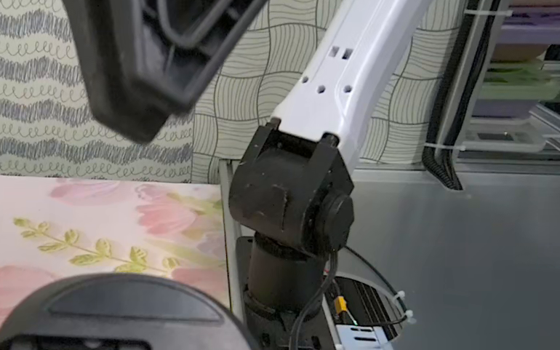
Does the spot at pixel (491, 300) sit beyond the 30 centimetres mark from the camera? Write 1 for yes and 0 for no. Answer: 1
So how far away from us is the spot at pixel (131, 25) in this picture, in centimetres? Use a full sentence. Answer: The z-distance from the camera to the spot at pixel (131, 25) is 9.2 centimetres.
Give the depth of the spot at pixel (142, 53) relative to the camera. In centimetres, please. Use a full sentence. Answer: The spot at pixel (142, 53) sits 9.2 centimetres from the camera.
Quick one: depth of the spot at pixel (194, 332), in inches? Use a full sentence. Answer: The spot at pixel (194, 332) appears at a camera distance of 3.4 inches.
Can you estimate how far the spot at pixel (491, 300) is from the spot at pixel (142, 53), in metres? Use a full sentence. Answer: The segment joining the spot at pixel (142, 53) and the spot at pixel (491, 300) has a length of 0.495 metres.
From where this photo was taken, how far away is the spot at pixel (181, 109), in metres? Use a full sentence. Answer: The camera sees the spot at pixel (181, 109) at a depth of 0.099 metres.
